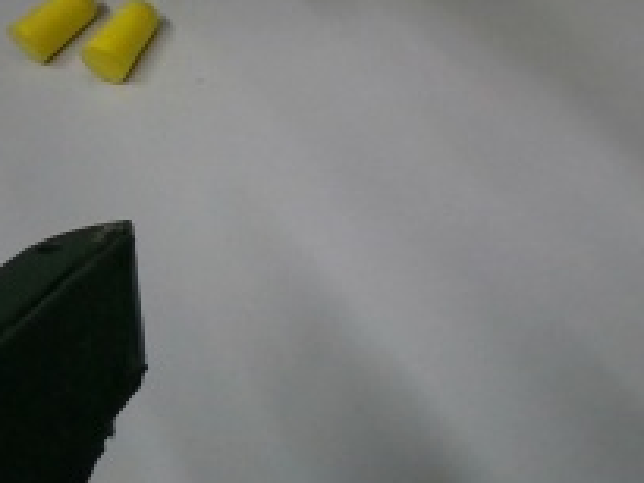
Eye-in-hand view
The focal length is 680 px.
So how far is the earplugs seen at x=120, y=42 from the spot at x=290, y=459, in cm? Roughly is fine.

12

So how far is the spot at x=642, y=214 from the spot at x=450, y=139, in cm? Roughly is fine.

5

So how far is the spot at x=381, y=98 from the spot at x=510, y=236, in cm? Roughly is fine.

5

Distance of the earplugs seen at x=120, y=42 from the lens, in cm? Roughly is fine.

19

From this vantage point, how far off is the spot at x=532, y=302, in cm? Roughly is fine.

14

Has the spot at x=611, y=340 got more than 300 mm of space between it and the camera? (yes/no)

no

